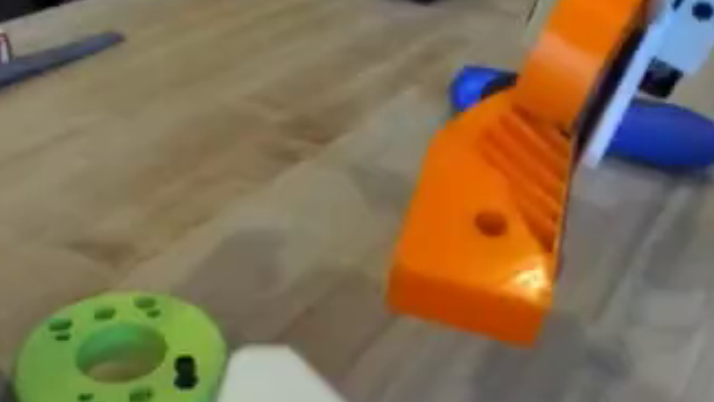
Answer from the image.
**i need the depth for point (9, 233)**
18.3 in

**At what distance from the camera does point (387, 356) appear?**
15.7 in

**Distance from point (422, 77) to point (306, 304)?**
12.2 in

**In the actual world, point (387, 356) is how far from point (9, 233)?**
8.9 in

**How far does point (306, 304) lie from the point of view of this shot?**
16.9 in

